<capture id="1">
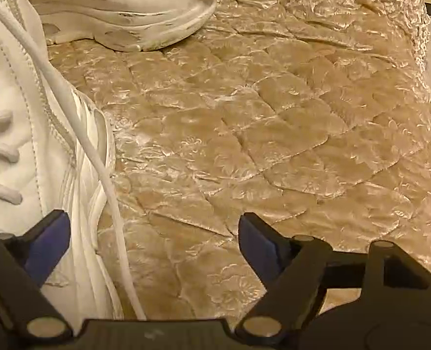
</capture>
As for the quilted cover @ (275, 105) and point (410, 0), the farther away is point (410, 0).
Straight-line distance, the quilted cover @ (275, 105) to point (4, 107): 22.9 centimeters.
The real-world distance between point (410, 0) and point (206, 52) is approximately 29.2 centimeters.
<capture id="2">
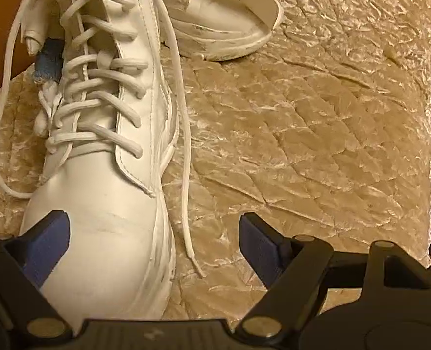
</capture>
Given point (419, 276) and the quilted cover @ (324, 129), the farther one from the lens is the quilted cover @ (324, 129).
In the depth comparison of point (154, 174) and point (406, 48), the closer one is point (154, 174).
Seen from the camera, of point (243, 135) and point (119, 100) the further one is point (243, 135).
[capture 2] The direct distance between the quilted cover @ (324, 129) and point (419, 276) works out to 31.2 centimeters.
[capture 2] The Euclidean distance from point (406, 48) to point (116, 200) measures 48.4 centimeters.
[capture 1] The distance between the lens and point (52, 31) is 39.5 centimeters.
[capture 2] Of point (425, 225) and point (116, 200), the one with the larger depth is point (425, 225).
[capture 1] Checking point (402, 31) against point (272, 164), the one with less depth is point (272, 164).
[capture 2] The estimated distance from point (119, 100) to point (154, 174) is 5.1 centimeters.
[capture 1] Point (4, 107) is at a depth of 11.9 centimeters.
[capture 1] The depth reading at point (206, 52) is 35.8 centimeters.
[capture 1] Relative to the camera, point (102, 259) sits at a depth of 21.8 centimeters.
